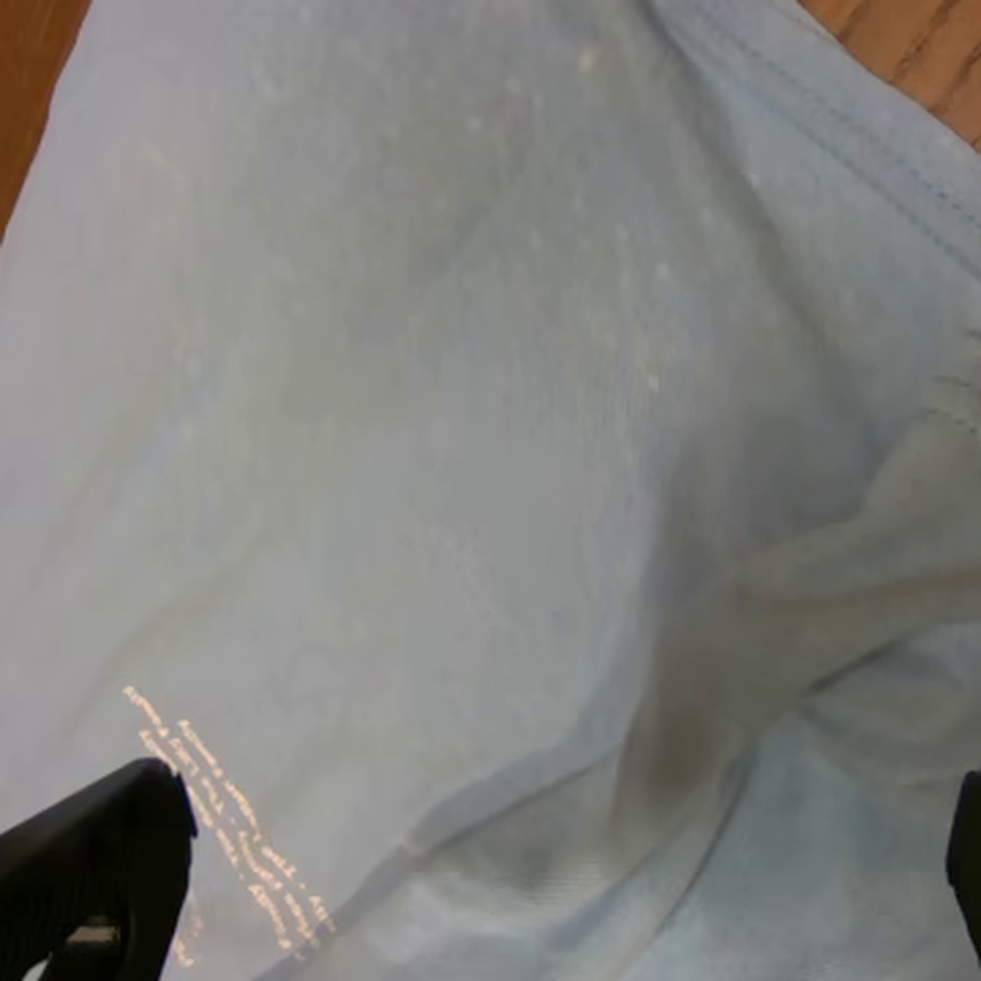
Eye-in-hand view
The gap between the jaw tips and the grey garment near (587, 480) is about 4.1 in.
